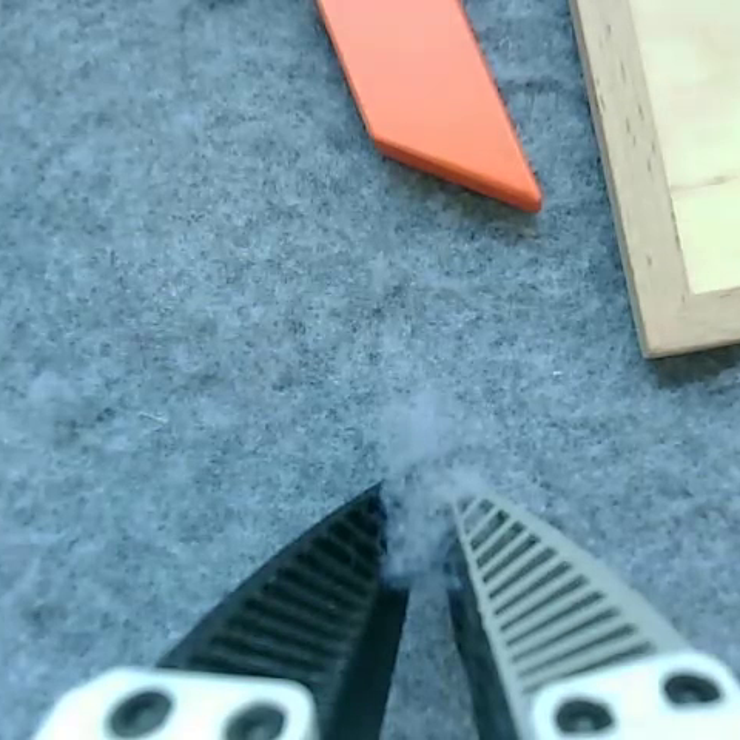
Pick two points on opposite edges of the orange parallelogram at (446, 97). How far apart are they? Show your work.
Real size ≈ 2.5 cm
Opposite edges: (367, 130), (493, 78)
Size in pixels = √((493 − 367)² + (130 − 78)²) = 136 px
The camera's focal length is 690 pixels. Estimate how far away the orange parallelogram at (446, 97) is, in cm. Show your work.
Distance = focal length × real size / size in pixels = 690 × 2.5 / 136 = 12.7 cm
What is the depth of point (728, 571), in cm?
12.4
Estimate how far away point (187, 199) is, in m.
0.142
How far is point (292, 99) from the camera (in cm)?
14.1
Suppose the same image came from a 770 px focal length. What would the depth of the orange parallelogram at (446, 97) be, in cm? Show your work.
Distance = focal length × real size / size in pixels = 770 × 2.5 / 136 = 14.2 cm
